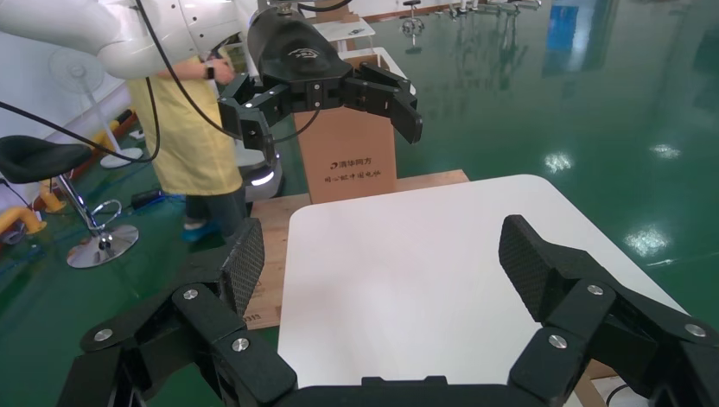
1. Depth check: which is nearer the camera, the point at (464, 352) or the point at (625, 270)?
point at (464, 352)
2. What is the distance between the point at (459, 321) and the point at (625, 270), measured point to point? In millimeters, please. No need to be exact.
301
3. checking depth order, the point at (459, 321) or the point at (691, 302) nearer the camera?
point at (459, 321)
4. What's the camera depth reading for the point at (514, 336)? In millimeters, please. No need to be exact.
553
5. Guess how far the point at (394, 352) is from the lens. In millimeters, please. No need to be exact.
552
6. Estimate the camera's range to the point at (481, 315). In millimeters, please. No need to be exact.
591
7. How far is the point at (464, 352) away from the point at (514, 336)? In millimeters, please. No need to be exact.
82
